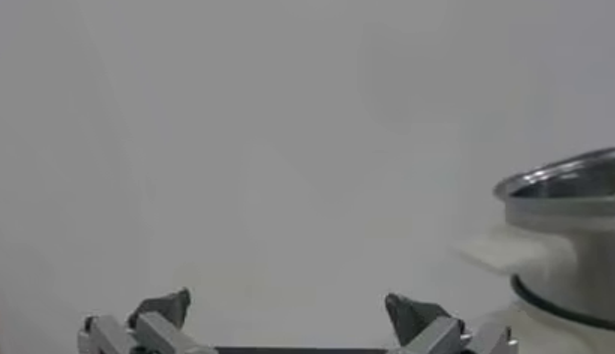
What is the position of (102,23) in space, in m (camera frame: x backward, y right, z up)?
(-0.620, -0.266, 0.199)

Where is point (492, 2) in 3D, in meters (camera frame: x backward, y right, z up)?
(-0.670, 0.242, 0.230)

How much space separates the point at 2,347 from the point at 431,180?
0.629 metres

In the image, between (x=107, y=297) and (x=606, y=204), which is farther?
(x=107, y=297)

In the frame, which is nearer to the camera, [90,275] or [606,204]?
[606,204]

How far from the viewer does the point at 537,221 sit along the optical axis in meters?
0.316

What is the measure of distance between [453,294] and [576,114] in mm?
295

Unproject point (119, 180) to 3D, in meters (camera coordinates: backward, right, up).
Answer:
(-0.638, -0.251, -0.005)

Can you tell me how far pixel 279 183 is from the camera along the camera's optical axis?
65.7 cm

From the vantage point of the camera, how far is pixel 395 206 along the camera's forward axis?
2.212 feet

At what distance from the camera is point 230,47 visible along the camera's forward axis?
0.637 meters

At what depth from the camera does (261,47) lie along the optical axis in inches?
25.24

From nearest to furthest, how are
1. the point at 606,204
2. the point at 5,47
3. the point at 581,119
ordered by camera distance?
the point at 606,204, the point at 5,47, the point at 581,119

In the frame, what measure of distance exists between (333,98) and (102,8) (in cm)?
32.1

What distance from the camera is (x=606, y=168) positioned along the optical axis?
44.6cm

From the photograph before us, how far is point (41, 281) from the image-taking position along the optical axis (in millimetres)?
639

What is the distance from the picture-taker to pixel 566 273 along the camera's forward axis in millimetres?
296

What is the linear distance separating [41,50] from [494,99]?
60.1cm

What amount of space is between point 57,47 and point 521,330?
0.607 metres

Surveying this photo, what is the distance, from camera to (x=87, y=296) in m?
0.646

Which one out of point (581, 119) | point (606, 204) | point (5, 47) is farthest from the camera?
point (581, 119)

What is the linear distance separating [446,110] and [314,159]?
0.188m

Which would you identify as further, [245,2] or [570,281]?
[245,2]
